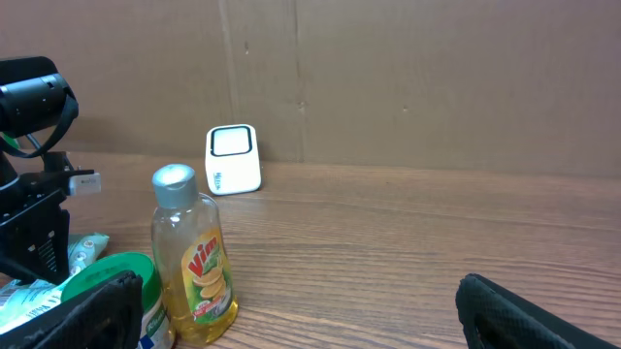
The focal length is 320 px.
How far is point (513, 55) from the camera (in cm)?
48.3
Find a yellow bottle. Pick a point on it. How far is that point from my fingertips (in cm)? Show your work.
Where the fingertips would meet: at (306, 288), depth ≈ 9.5 cm
Yellow bottle: at (190, 258), depth ≈ 24.8 cm
Forward = object depth − fingertip depth = 24.8 − 9.5 = 15.3 cm
Right of the fingertips ≈ -9.2 cm
Down from the fingertips ≈ 3.3 cm
Total distance = √(forward² + right² + down²) = √(15.3² + (-9.2)² + 3.3²) = 18.2 cm
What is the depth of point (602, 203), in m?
0.465
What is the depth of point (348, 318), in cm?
30.5
